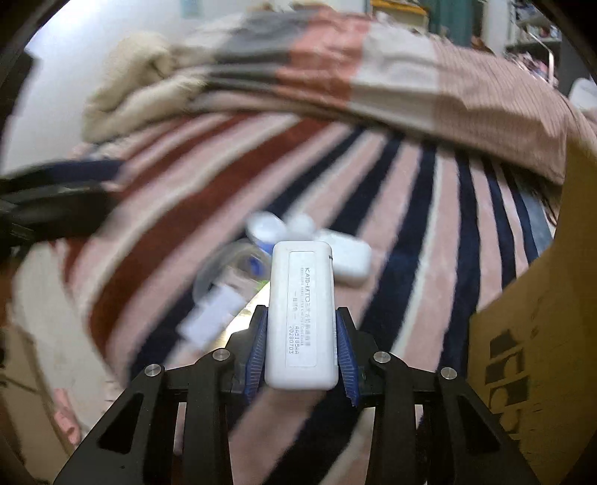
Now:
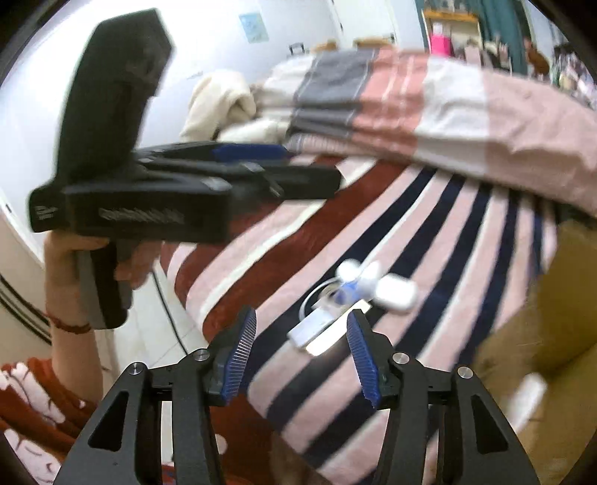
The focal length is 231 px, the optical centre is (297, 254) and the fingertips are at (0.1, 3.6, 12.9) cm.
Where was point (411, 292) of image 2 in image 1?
[364, 255]
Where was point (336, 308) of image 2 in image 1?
[249, 281]
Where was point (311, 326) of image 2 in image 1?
[214, 314]
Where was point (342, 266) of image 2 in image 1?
[254, 222]
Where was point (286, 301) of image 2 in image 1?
[172, 280]
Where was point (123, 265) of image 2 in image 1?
out of view
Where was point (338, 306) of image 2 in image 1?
[251, 279]
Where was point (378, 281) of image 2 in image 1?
[314, 240]
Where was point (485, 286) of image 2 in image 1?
[457, 244]
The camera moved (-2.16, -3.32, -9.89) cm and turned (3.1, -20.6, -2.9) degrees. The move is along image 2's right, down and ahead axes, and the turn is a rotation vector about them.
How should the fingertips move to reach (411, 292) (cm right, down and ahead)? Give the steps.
Same point in image 1: (364, 255)
Lens distortion: too large to triangulate
Estimated depth ≈ 24.9 cm
Right of the camera ≈ 13.6 cm
Down from the camera ≈ 4.5 cm
From the fingertips = (right, down, depth) − fingertips = (13.6, 4.5, 24.9) − (0.1, 3.6, 12.9) = (13.5, 0.9, 12.0) cm
Would closing now pinch that exact spot? no
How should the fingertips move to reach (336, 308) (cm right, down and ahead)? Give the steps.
Same point in image 1: (249, 281)
Lens distortion: too large to triangulate
Estimated depth ≈ 26.6 cm
Right of the camera ≈ 4.6 cm
Down from the camera ≈ 6.4 cm
From the fingertips = (right, down, depth) − fingertips = (4.6, 6.4, 26.6) − (0.1, 3.6, 12.9) = (4.5, 2.8, 13.7) cm
Would closing now pinch that exact spot? no
